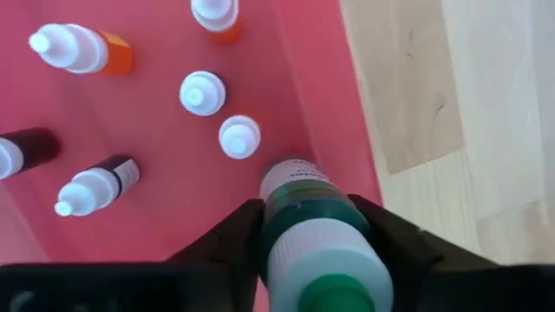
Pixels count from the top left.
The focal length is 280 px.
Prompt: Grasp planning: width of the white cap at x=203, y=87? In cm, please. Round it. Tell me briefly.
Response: I'd put it at 2cm.

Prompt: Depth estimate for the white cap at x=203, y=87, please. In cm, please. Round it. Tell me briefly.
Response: About 11cm.

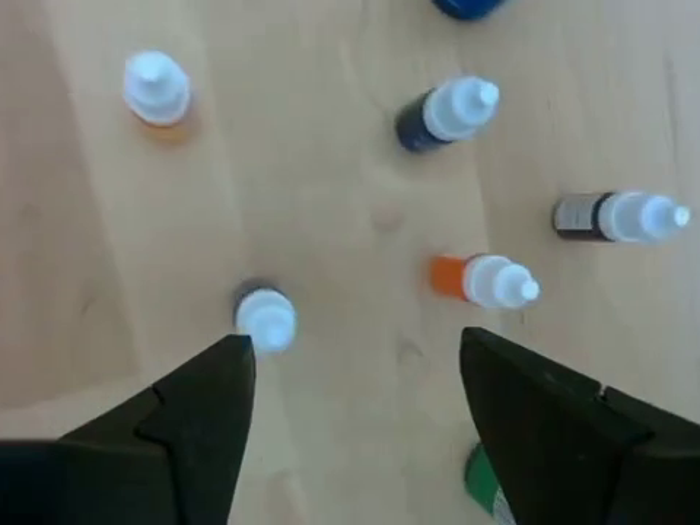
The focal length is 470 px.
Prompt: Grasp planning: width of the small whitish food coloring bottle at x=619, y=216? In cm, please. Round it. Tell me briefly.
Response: I'd put it at 2cm.

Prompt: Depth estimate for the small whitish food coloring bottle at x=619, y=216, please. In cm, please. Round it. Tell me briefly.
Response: About 17cm.

